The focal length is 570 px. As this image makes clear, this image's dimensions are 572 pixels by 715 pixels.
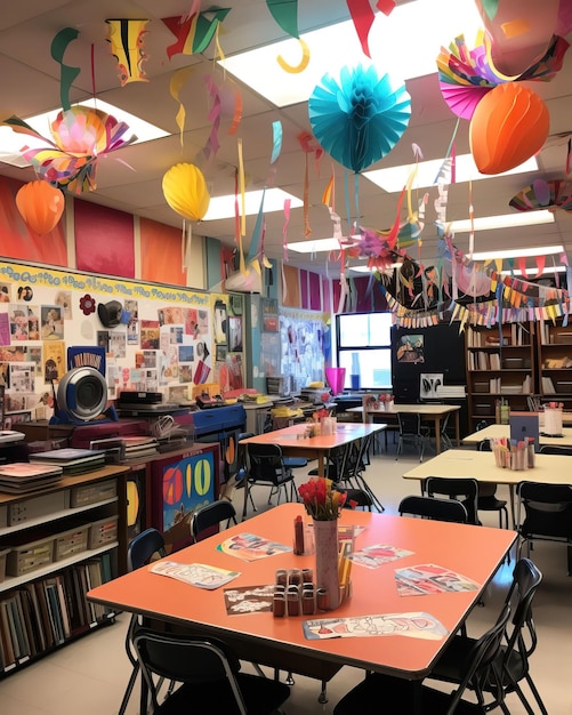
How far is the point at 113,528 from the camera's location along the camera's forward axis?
3586 mm

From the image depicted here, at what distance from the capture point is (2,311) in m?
4.61

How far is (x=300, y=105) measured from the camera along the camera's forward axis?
3594 mm

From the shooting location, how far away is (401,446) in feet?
30.1

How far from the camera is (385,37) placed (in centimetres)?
293

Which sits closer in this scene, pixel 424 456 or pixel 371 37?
pixel 371 37

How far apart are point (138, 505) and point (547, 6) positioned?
3492 mm

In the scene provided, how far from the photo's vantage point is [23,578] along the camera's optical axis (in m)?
2.99

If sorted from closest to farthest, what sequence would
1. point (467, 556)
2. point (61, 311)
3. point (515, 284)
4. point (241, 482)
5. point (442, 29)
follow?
1. point (467, 556)
2. point (442, 29)
3. point (61, 311)
4. point (241, 482)
5. point (515, 284)

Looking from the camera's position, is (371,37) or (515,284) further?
(515,284)

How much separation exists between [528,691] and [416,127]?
341 centimetres

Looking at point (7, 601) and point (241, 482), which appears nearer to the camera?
point (7, 601)

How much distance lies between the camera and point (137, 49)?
8.87 ft

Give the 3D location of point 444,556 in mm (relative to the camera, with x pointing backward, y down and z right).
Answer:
(-2334, 815, 649)

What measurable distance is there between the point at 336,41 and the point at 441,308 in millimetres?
6912

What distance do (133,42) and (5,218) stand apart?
260cm

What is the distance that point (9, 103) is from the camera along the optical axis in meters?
3.48

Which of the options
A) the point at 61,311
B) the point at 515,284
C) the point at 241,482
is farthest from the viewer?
the point at 515,284

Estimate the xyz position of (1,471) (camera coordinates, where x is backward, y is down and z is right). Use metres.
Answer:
(-3.12, 0.62, -1.55)

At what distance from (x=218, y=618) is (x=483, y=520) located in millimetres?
4041

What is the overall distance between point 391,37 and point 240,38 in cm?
78

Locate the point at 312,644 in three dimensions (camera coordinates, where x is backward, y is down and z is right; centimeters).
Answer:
(-163, 82, 7)

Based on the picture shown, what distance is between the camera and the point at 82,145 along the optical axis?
3451 mm
